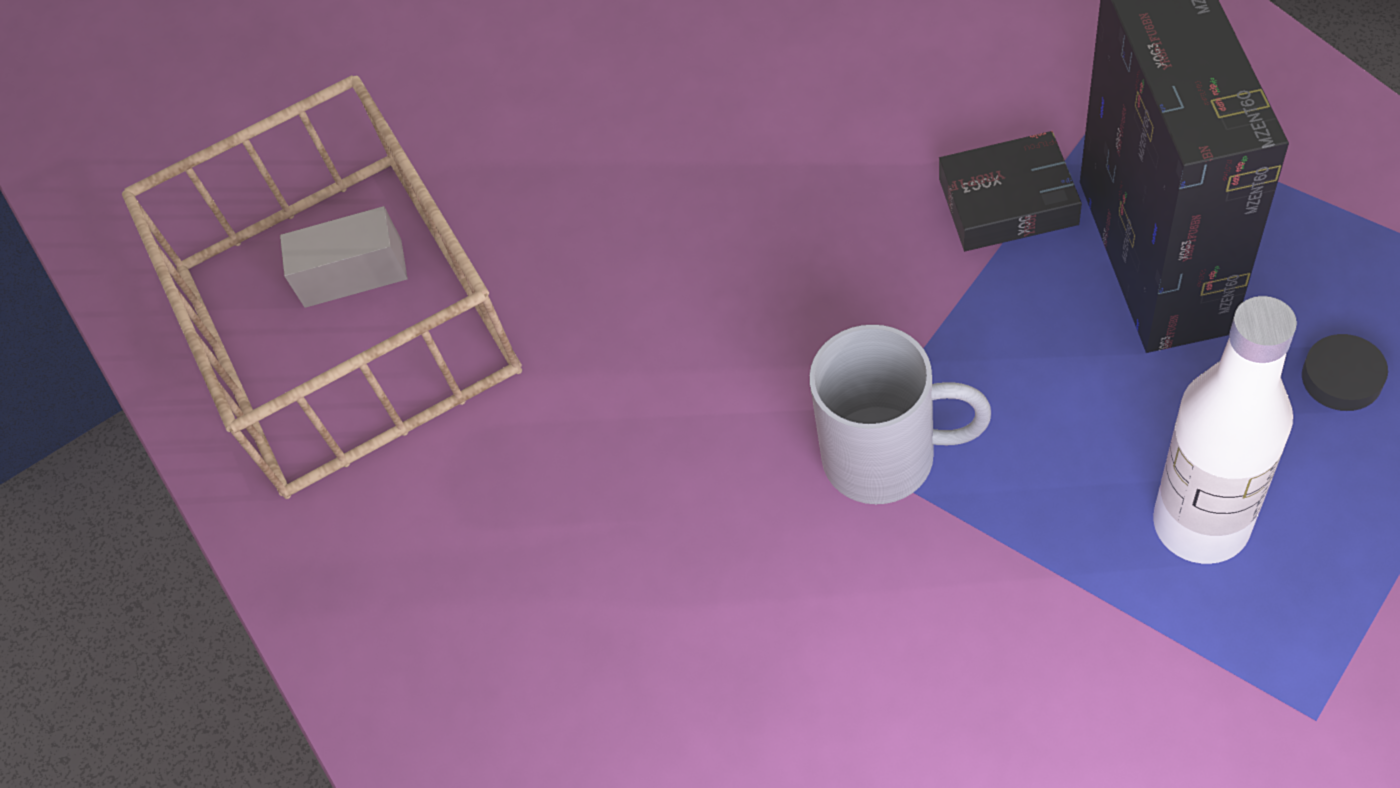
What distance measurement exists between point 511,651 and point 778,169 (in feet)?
1.386

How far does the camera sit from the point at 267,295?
46.30 inches

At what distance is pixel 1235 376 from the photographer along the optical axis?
2.640 ft

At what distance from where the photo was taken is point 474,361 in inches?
43.99

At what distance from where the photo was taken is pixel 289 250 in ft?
3.742

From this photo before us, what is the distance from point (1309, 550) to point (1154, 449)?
0.114 meters

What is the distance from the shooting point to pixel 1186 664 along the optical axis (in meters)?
0.929

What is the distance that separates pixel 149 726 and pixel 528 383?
0.999 m

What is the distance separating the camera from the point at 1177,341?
1.035 metres

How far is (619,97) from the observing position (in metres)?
1.230

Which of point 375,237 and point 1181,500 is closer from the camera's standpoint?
point 1181,500

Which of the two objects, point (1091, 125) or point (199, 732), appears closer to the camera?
point (1091, 125)

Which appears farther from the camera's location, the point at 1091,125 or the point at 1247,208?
the point at 1091,125

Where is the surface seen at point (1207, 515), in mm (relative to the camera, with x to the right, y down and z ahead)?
(300, 72, 905)

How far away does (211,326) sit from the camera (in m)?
1.157

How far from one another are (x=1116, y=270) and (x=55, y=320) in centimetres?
137.7

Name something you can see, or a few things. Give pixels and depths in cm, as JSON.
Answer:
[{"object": "box", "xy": [1178, 164], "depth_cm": 88.0}, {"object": "bottle", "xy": [1228, 439], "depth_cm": 83.6}]

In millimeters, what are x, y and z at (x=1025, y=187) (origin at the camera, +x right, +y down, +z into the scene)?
(233, -148, 1093)
